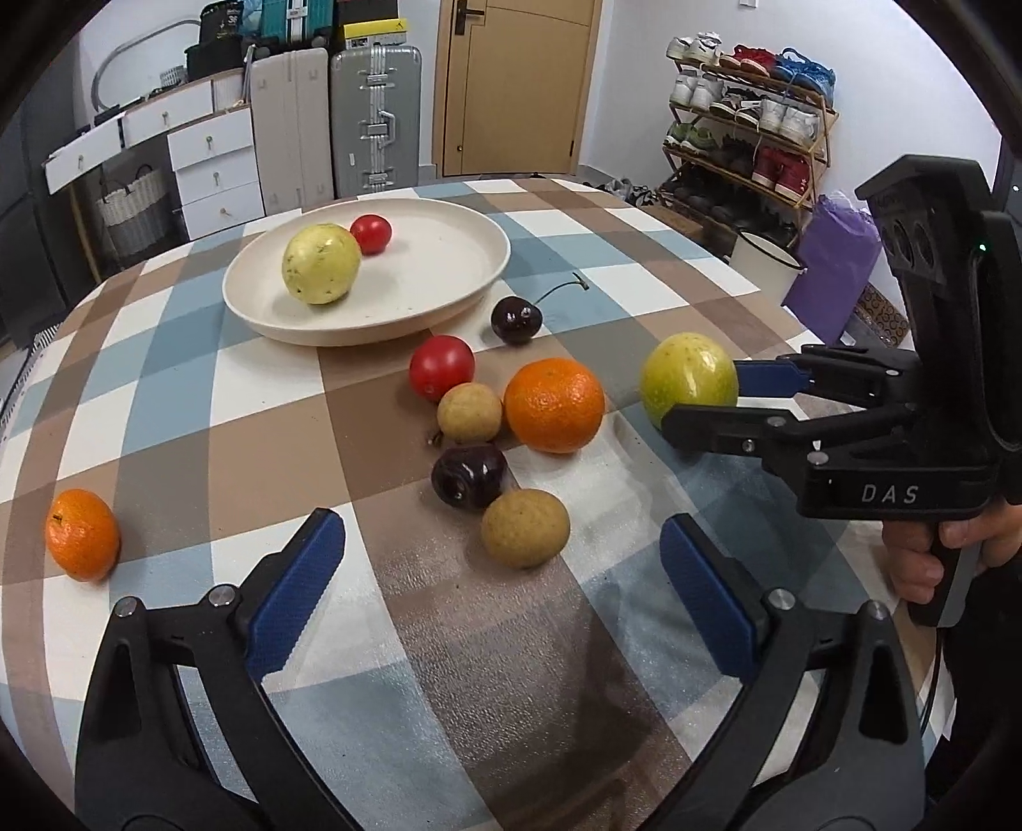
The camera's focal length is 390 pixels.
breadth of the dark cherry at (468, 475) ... 3.2cm
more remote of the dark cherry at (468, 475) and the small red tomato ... the small red tomato
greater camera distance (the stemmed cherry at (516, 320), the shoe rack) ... the shoe rack
